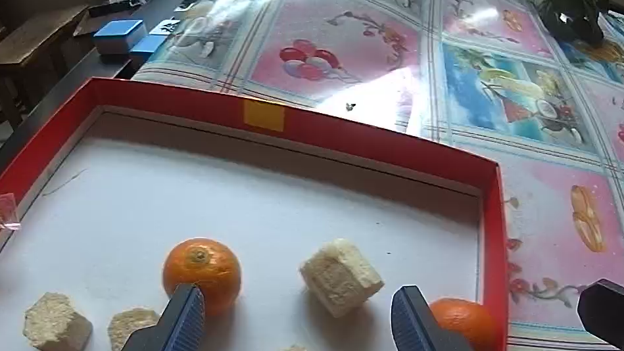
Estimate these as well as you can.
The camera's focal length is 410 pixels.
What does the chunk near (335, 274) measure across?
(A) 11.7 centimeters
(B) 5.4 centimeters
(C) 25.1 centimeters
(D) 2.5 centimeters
(D) 2.5 centimeters
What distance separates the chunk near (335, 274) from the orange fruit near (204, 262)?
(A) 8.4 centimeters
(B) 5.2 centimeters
(B) 5.2 centimeters
